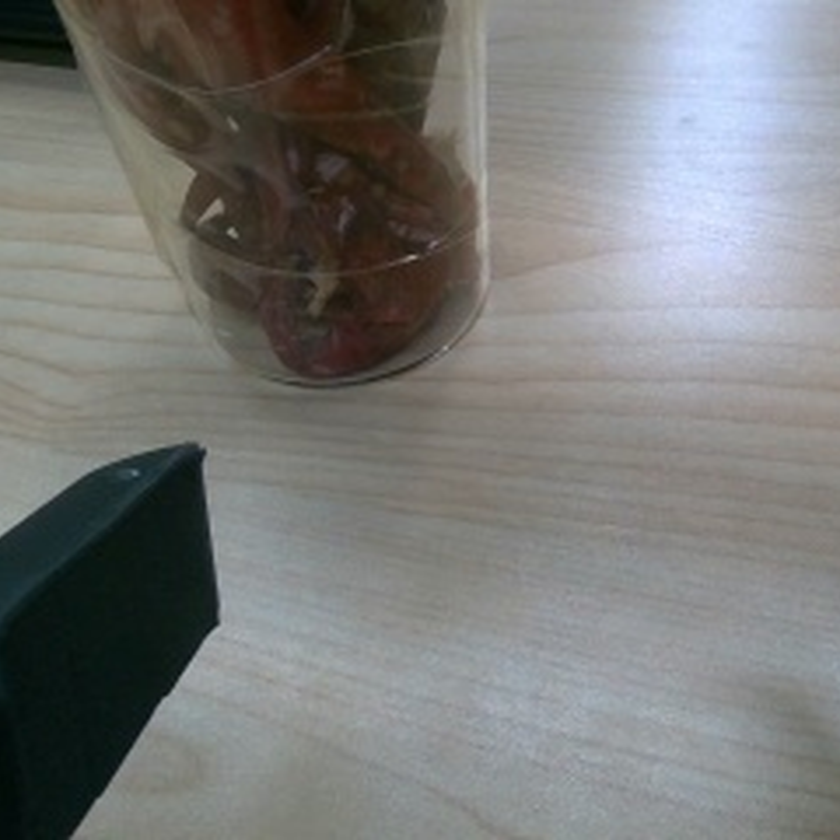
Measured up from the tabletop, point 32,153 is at 0.0 cm.
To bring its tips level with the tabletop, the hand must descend 2.3 cm.
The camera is 11.5 cm above the tabletop.
